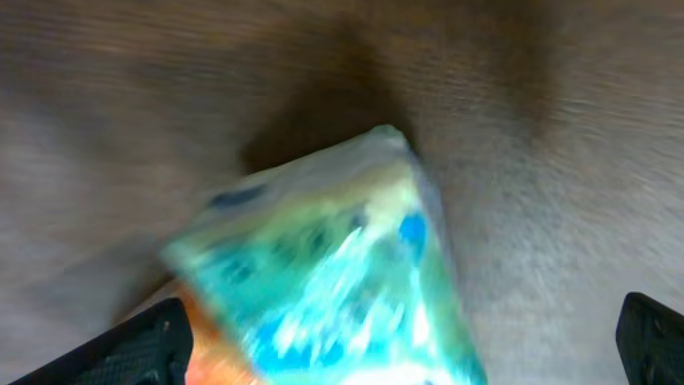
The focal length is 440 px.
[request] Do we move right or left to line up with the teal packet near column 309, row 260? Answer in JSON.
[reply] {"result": "left"}
